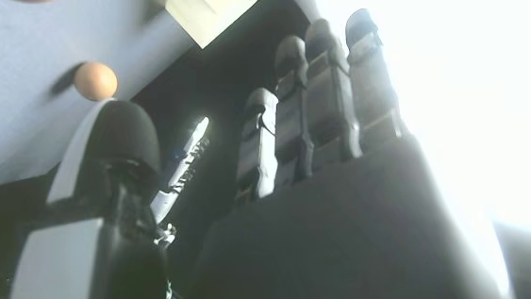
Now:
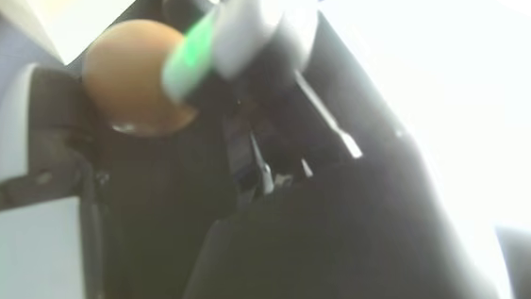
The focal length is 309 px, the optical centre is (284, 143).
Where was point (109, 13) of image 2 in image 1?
[231, 17]
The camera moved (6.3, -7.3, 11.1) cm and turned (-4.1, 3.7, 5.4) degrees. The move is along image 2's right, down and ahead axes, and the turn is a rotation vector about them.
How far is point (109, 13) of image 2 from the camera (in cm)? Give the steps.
In image 1: (231, 17)
Lens distortion: small
With the camera's turn undone = (231, 17) rotated by (4.1, -3.7, -5.4) degrees = (195, -5)
Parallax in x = 195 − 109 = 86 px
Pixels from centre = 195 − 284 = -89 px
Depth = (focal length × move right − pixels from centre × move ahead) ÷ parallax = (309 × 6.3 − (-89) × 11.1) ÷ 86 = (1946.7 − (-987.9)) ÷ 86 = 2934.6 ÷ 86 = 34.1 cm
